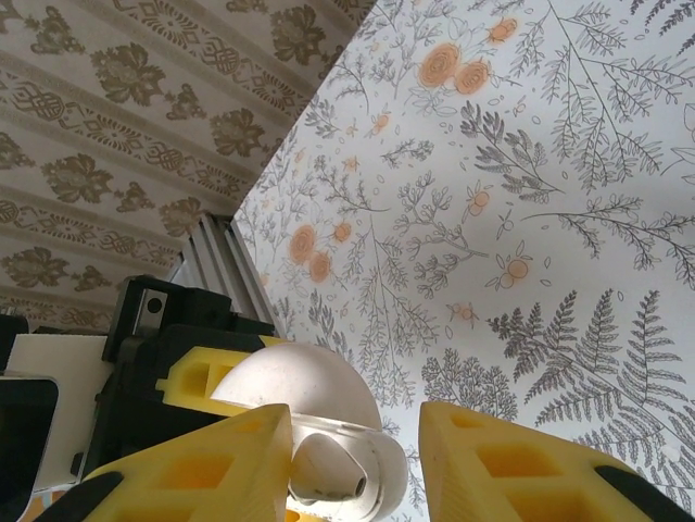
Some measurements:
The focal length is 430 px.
Q1. Give the depth of the surface at (553, 196) relative to the camera. (in centimeters)
A1. 25.9

Q2. For this image, determine the depth of the surface at (667, 280). (in centimeters)
A2. 20.8

Q3. Estimate the true distance between the surface at (402, 456) and the surface at (193, 457). (in centimeters)
A3. 5.5

Q4. What's the distance from my viewpoint to the surface at (123, 384)? (in centimeters)
A4. 14.8

Q5. Guess how far the surface at (433, 440) is from the lens. (in centimeters)
A5. 7.9

Q6. I want to know how far the surface at (289, 446) is from the camera. (in centimeters)
A6. 9.0

